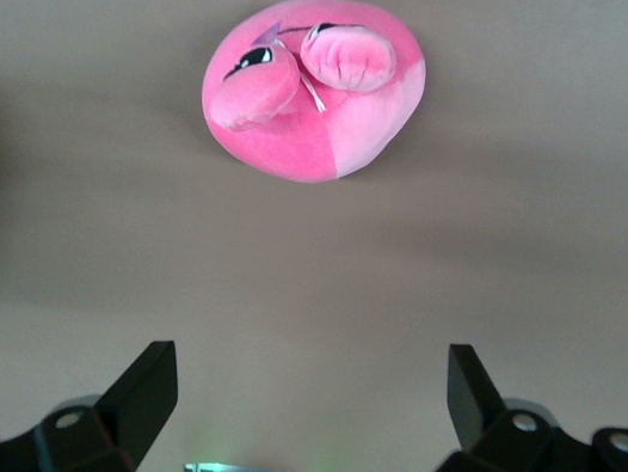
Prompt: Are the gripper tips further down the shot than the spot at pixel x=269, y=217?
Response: yes

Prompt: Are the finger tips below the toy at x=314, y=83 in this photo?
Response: yes

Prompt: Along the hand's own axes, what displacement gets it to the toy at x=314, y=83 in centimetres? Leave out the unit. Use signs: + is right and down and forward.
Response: (-0.9, -11.0, 14.7)

